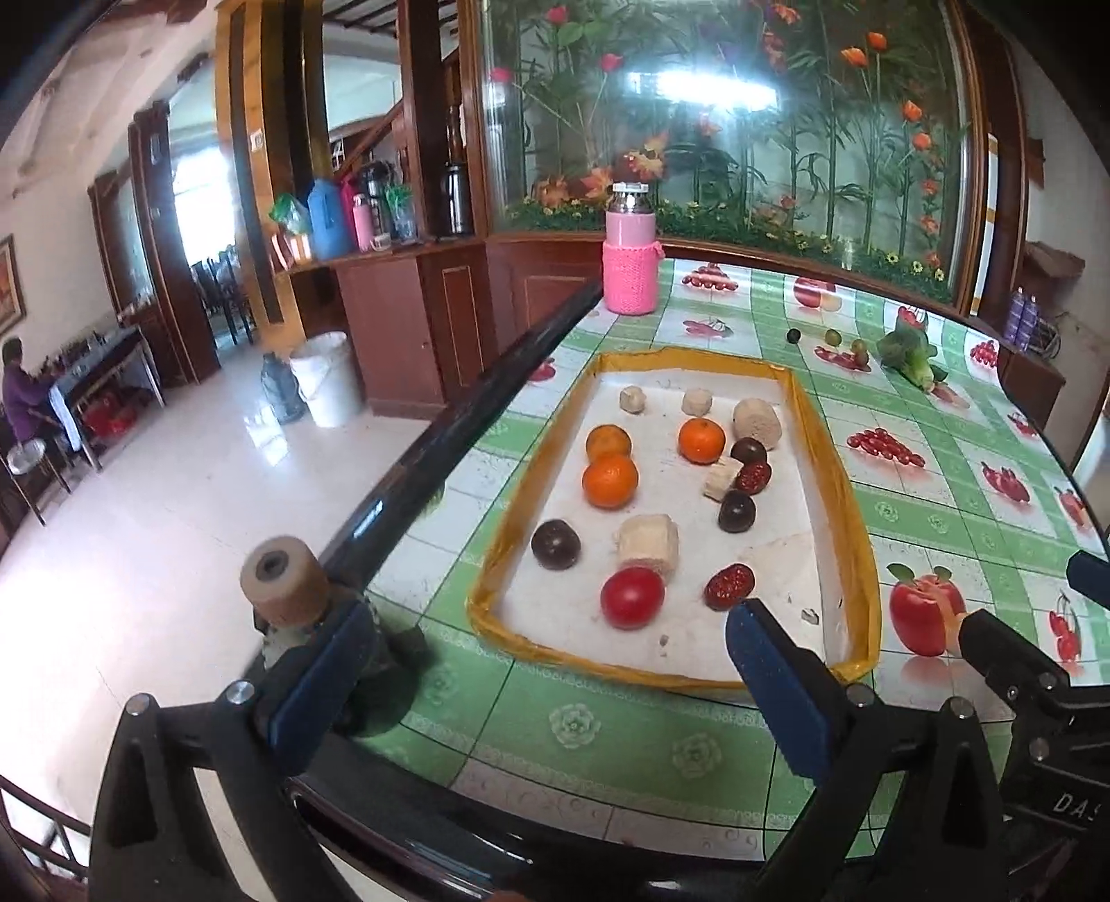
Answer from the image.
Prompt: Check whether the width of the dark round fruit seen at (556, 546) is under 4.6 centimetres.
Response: Yes

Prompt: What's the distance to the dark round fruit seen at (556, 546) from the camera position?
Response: About 22.7 centimetres

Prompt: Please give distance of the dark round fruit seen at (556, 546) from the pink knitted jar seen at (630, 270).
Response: About 43.5 centimetres

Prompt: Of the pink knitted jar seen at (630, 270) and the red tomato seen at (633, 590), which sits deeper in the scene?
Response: The pink knitted jar

